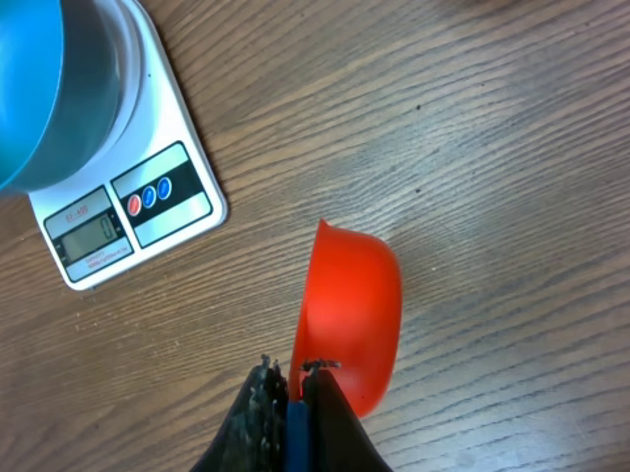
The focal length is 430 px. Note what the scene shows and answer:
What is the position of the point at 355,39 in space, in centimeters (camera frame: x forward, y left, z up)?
(27.5, -2.6, 12.7)

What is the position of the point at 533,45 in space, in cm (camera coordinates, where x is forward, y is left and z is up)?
(24.5, -12.5, 10.9)

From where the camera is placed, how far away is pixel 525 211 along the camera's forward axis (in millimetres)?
249

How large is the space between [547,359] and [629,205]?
3.81 inches

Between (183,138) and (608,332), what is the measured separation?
0.936 feet

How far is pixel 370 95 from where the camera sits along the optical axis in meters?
0.273

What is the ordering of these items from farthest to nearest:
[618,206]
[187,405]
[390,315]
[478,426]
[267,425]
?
[187,405] > [478,426] > [618,206] > [390,315] > [267,425]

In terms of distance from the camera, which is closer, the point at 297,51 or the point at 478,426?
the point at 478,426

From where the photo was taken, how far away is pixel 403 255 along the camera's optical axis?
271mm

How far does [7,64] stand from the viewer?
307 millimetres

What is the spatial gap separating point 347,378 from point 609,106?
22.0 cm

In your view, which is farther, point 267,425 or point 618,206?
point 618,206

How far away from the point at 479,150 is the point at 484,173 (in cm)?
1.4

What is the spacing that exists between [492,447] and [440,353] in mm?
63

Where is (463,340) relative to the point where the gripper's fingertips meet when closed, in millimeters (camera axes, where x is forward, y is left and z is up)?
(167, -93, -29)

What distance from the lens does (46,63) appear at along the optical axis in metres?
0.299

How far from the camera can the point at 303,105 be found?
0.939ft

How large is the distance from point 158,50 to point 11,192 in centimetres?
13.5

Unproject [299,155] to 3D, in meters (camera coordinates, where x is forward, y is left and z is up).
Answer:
(0.288, 0.010, 0.055)

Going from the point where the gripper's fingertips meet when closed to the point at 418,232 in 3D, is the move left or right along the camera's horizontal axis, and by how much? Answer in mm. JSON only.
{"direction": "right", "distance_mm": 67}

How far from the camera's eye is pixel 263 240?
29.8cm

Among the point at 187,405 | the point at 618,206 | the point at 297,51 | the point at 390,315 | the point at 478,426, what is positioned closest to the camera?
the point at 390,315

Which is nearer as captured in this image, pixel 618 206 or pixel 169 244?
pixel 618 206

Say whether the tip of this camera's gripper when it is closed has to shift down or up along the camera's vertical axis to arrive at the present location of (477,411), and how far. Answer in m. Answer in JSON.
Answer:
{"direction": "down", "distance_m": 0.072}

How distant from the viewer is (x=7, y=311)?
37.3 centimetres

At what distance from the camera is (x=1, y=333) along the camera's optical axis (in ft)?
1.234

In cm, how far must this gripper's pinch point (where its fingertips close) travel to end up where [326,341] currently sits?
2.6
